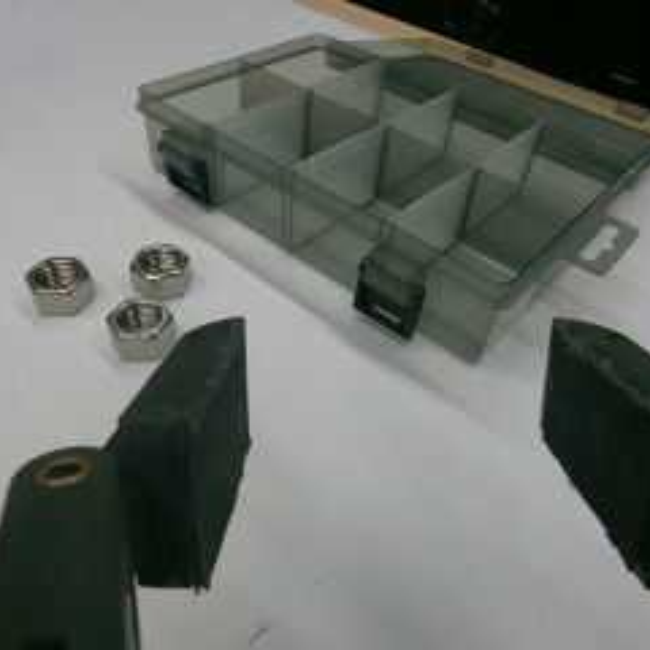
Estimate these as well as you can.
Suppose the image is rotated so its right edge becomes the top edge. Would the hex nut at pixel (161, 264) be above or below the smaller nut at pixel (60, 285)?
above

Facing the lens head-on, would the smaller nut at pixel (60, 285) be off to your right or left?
right

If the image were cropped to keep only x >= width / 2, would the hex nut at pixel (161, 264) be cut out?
yes

